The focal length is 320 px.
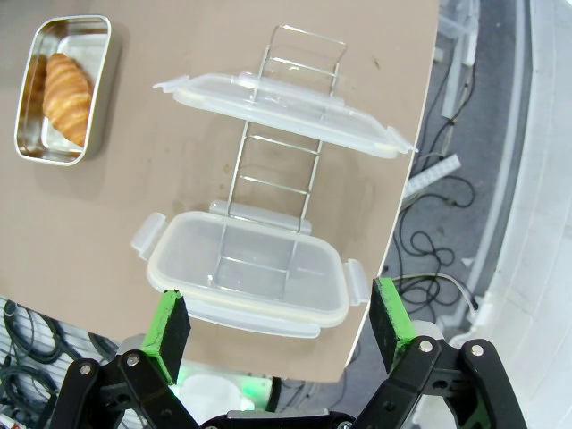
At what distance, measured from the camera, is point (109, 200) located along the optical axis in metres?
0.383

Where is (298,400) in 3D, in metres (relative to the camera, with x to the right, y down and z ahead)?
(0.061, 0.944, 1.533)

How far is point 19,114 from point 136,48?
0.583 ft

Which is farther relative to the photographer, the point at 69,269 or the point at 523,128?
the point at 523,128

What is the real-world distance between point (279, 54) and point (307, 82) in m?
0.048

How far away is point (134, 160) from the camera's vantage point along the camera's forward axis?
1.229 ft

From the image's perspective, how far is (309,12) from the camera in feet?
1.129

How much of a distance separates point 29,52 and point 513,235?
175.6 centimetres

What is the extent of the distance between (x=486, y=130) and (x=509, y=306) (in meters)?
0.813

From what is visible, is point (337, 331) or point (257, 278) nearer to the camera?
point (257, 278)

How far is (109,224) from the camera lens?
39.1cm

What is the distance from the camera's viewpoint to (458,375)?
3.32 inches

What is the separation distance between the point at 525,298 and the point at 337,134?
1.390 metres

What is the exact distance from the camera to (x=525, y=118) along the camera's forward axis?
123.0 cm

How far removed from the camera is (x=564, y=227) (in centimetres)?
95.3

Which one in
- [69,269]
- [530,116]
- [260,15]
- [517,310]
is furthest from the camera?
[530,116]

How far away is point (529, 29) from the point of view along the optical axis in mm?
1136

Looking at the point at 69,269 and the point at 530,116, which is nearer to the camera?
the point at 69,269

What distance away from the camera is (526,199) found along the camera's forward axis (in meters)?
1.209

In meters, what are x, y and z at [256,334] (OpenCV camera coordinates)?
(-0.042, 0.158, 0.434)

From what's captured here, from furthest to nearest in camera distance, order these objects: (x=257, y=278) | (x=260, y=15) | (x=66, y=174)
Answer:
(x=66, y=174) → (x=260, y=15) → (x=257, y=278)

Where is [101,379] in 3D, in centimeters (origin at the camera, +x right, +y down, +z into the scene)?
(-6.0, 5.1, 8.5)

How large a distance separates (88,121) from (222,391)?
54.3 cm
